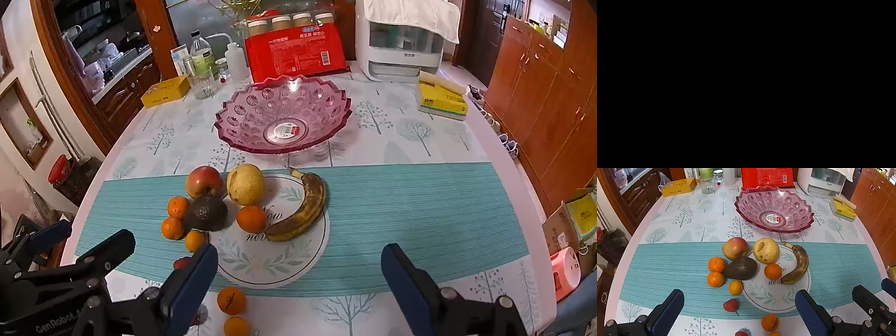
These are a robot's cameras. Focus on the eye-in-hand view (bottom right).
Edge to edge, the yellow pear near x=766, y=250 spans 7.0 cm.
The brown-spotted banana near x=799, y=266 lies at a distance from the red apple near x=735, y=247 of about 17.7 cm.
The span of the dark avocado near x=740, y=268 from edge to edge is 7.6 cm.
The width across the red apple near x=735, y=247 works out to 6.8 cm.
